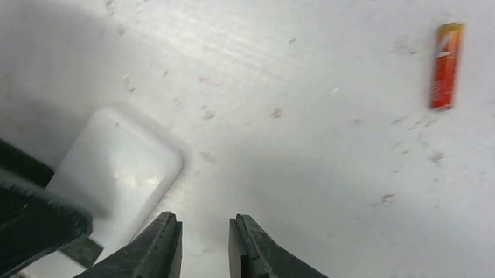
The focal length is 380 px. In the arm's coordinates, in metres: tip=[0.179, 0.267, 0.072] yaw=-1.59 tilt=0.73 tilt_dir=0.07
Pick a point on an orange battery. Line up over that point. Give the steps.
Orange battery: pixel (449, 31)
Going straight down, the gripper lands at: (214, 187)
Offset right in the picture: about 0.118 m
Offset up in the picture: about 0.083 m
Picture right, in the arm's axes = (cos(yaw), sin(yaw)) = (cos(-1.59), sin(-1.59)) = (-0.019, -1.000)
Picture up, in the arm's axes = (-sin(yaw), cos(yaw)) = (1.000, -0.019)
Move = offset right * picture right + offset up * picture up = 0.118 * (-0.019, -1.000) + 0.083 * (1.000, -0.019) = (0.081, -0.120) m
New position = tip + move = (0.179, 0.267) + (0.081, -0.120) = (0.260, 0.147) m
Distance to move = sqrt(0.081^2 + (-0.120)^2) = 0.145 m
Lined up to begin with (within 0.02 m)? 0.145 >= 0.02, so no
